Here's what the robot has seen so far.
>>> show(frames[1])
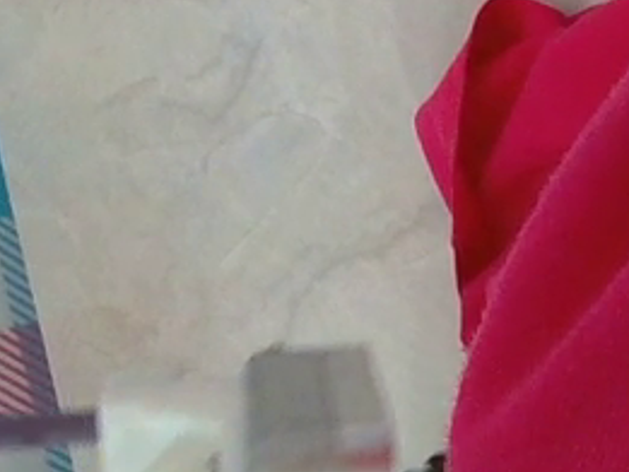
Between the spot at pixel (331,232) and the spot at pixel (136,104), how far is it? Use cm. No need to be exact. The estimated distance from the spot at pixel (331,232) to the spot at pixel (136,104) is 18 cm.
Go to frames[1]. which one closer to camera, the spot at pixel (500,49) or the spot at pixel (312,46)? Between the spot at pixel (500,49) and the spot at pixel (312,46), the one that comes first in depth is the spot at pixel (500,49).
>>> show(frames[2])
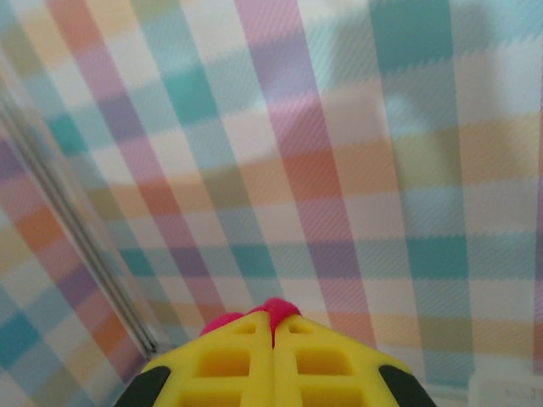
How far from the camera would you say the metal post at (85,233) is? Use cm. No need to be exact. The metal post at (85,233) lies at roughly 86 cm from the camera.
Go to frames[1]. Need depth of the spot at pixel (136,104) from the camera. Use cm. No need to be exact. The camera depth at the spot at pixel (136,104) is 57 cm.
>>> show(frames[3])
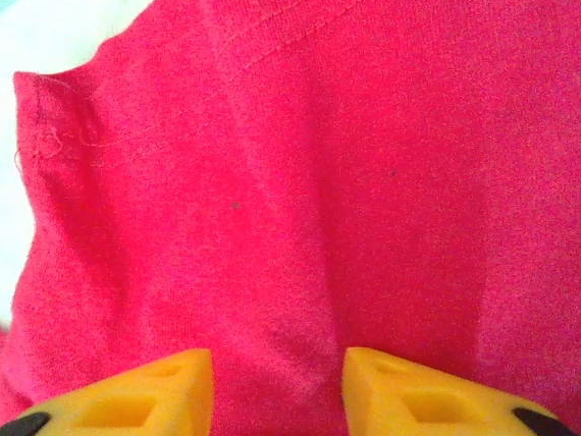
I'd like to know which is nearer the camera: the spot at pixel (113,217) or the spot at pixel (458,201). Between the spot at pixel (458,201) and the spot at pixel (113,217), the nearer to the camera turns out to be the spot at pixel (458,201).
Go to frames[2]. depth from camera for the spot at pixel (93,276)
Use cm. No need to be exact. The estimated depth of the spot at pixel (93,276) from the camera is 90 cm.
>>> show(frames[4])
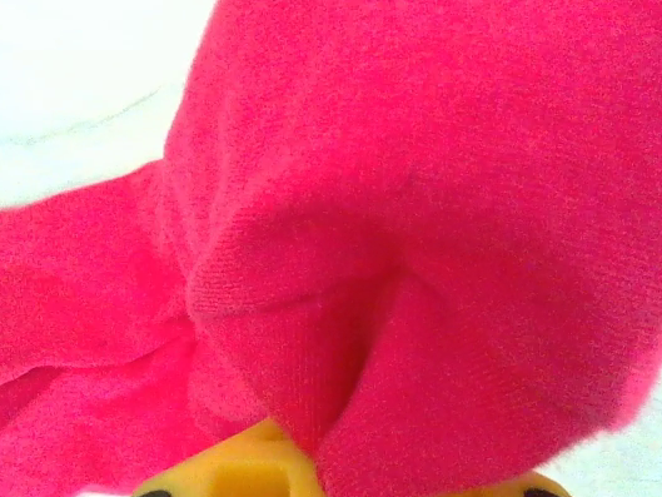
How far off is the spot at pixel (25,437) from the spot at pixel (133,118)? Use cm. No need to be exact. The spot at pixel (25,437) lies at a distance from the spot at pixel (133,118) of about 20 cm.
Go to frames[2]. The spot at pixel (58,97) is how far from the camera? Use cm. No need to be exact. Seen from the camera, the spot at pixel (58,97) lies at a depth of 68 cm.
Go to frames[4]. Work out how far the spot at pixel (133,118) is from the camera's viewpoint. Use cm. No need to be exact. The distance from the camera to the spot at pixel (133,118) is 32 cm.
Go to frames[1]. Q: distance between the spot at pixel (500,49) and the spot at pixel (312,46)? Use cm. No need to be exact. The 3D distance between the spot at pixel (500,49) and the spot at pixel (312,46) comes to 12 cm.
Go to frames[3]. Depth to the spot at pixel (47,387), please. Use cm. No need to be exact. Looking through the camera, the spot at pixel (47,387) is about 12 cm away.
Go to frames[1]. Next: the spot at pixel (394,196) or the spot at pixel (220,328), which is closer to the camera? Between the spot at pixel (394,196) and the spot at pixel (220,328), the lens is nearest to the spot at pixel (394,196).
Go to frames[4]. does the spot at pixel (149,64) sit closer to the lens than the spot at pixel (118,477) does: No.
